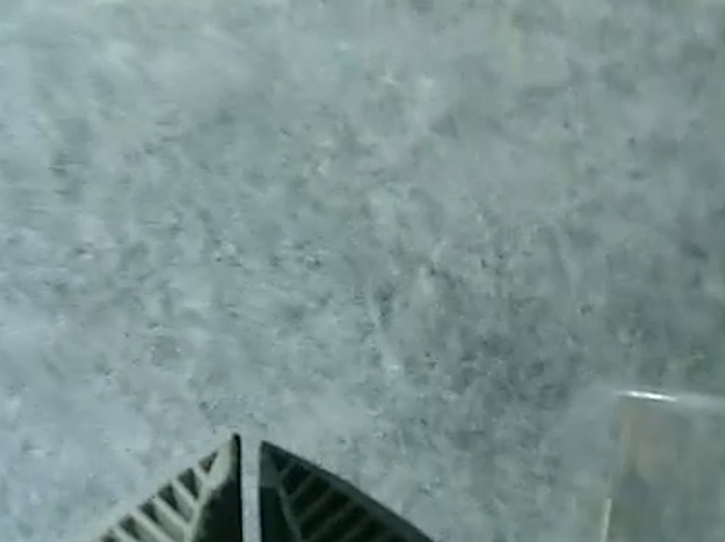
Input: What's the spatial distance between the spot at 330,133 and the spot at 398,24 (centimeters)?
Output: approximately 2.7 cm
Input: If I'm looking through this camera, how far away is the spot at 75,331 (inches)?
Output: approximately 7.5 in
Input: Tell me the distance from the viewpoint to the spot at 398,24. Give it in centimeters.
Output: approximately 18.2 cm
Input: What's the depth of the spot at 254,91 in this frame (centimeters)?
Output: approximately 18.8 cm
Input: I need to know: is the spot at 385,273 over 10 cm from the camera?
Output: yep
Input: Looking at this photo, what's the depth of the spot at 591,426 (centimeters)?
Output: approximately 16.7 cm
